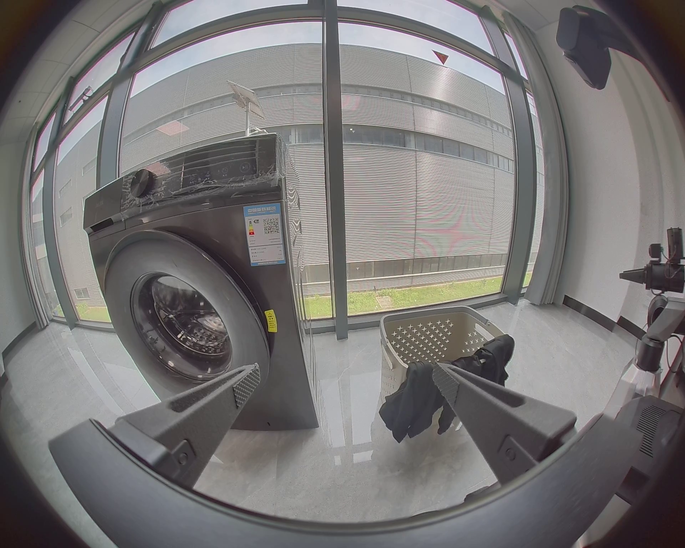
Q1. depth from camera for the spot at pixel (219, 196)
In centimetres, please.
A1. About 27.1 centimetres.

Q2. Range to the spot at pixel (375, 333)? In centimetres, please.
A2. 107.3 centimetres from the camera.

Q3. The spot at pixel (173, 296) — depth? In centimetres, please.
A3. Roughly 35.9 centimetres.

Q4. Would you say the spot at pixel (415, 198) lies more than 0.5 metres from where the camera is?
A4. Yes.

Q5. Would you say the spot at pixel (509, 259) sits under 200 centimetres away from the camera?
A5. Yes.

